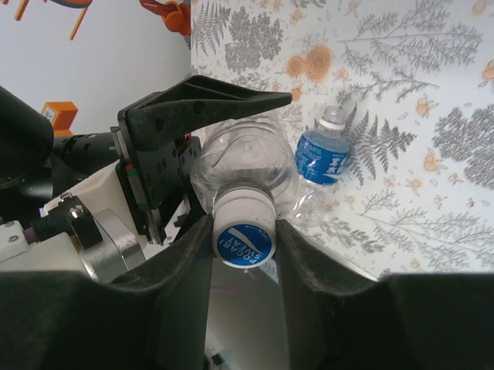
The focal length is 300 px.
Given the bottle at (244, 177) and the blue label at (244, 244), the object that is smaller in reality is the blue label.
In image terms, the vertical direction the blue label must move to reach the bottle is up.
